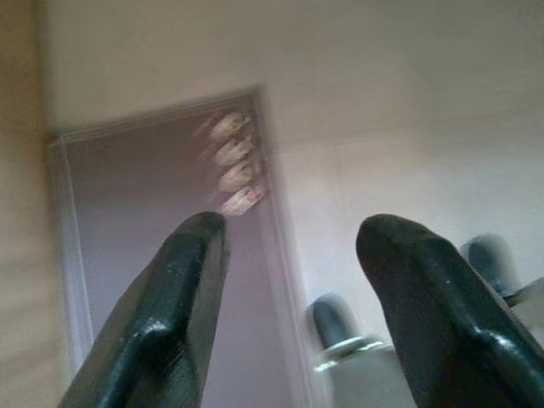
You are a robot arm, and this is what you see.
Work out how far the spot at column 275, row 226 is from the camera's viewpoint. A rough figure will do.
64 centimeters.
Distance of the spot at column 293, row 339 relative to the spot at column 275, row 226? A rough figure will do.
21 centimeters.
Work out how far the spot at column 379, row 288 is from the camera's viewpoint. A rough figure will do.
9 centimeters.
